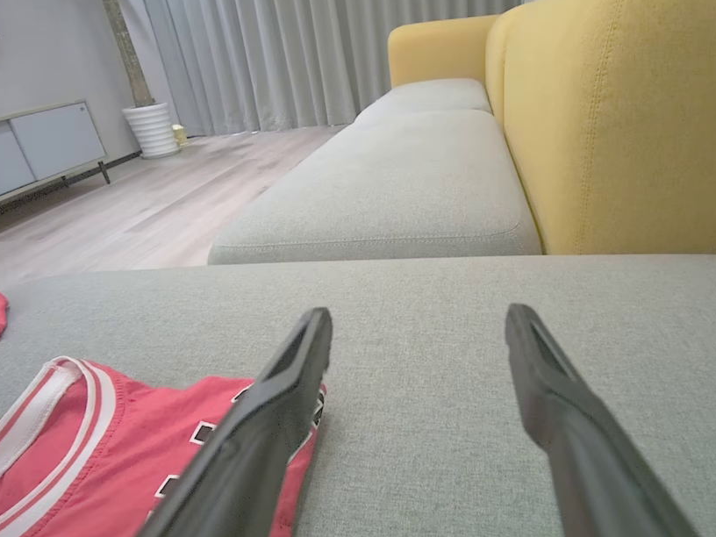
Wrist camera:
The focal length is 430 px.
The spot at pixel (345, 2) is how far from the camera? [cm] 348.2 cm.
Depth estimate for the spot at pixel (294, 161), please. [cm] 280.0 cm.
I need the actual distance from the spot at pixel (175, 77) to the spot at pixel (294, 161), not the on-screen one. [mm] 2024 mm.
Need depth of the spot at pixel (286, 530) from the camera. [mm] 222 mm.
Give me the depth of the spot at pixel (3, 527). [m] 0.236 m.
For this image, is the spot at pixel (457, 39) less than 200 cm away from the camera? No.
